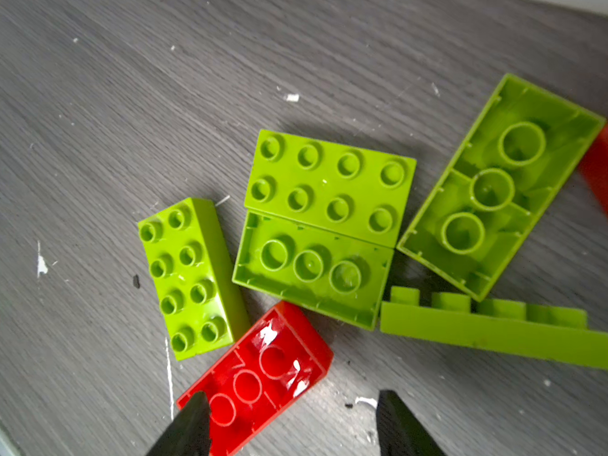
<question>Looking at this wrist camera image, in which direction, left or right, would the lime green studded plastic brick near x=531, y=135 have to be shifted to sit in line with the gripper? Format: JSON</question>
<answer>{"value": "left"}</answer>
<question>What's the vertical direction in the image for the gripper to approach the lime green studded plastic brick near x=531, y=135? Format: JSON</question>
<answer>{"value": "up"}</answer>
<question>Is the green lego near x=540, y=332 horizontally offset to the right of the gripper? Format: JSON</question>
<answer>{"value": true}</answer>
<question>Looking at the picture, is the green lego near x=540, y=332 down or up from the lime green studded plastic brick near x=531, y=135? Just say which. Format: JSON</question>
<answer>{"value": "down"}</answer>
